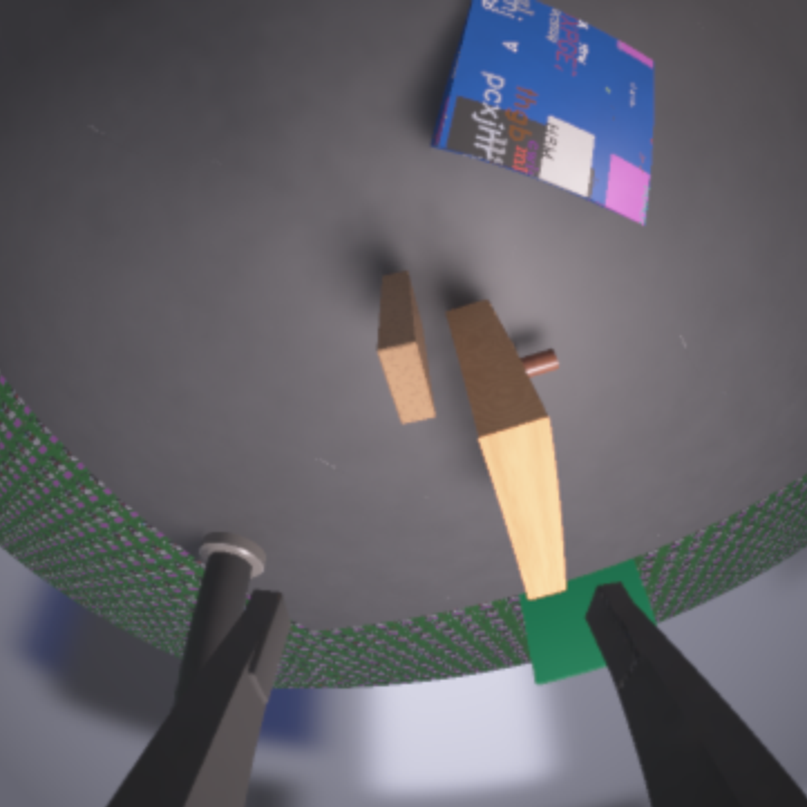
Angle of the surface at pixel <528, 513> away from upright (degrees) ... 90
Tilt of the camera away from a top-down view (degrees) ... 38
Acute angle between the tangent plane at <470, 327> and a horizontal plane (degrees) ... 90
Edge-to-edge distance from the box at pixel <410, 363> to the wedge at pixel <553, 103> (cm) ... 8.1
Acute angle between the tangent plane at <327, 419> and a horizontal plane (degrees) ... 0
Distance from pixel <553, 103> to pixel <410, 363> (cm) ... 16.0
